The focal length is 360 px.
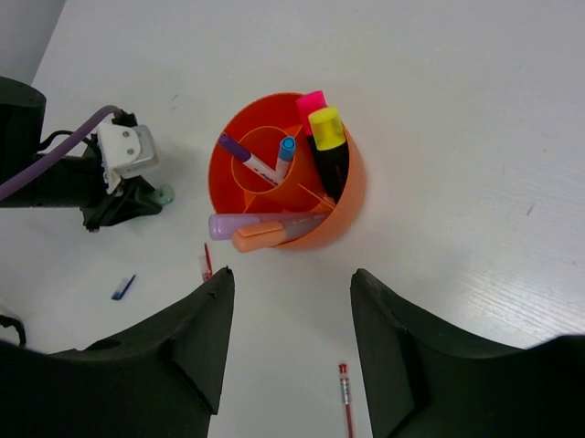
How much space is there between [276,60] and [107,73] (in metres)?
0.313

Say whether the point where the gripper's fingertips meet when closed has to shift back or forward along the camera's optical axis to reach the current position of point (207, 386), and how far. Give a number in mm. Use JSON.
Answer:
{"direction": "back", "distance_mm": 48}

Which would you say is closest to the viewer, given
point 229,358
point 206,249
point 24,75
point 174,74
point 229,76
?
point 229,358

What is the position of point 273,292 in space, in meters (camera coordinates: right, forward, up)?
(-0.030, 0.421, -0.081)

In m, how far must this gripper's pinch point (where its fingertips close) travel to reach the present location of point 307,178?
0.194

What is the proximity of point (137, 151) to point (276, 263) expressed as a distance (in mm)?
192

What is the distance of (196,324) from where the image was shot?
91 millimetres

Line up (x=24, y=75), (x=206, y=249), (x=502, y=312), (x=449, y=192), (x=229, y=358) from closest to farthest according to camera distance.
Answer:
(x=502, y=312)
(x=449, y=192)
(x=229, y=358)
(x=206, y=249)
(x=24, y=75)

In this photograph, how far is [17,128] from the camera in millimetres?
306

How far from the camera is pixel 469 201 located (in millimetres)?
357

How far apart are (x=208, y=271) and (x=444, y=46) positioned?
379 mm

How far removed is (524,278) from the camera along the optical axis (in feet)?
1.082

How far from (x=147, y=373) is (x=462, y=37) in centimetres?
44.3

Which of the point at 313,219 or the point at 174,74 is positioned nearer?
the point at 313,219

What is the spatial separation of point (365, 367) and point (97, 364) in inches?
3.67

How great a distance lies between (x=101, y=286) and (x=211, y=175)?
0.292 meters

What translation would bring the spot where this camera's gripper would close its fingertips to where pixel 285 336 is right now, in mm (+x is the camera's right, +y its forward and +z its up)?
(-13, 259, -107)

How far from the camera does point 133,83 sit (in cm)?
56.1

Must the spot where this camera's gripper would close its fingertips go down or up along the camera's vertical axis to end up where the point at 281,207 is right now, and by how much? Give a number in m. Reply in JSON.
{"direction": "up", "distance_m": 0.037}

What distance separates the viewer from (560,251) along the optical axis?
32.2 centimetres

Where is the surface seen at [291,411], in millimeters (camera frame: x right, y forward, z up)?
(-9, 392, -207)

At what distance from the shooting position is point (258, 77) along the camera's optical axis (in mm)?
475

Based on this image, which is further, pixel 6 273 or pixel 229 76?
pixel 6 273

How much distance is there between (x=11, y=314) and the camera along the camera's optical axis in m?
0.588

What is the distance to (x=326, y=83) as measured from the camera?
0.436m

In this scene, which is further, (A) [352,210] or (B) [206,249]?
(B) [206,249]

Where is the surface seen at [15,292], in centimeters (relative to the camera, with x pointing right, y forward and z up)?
(-47.2, 59.2, -11.5)
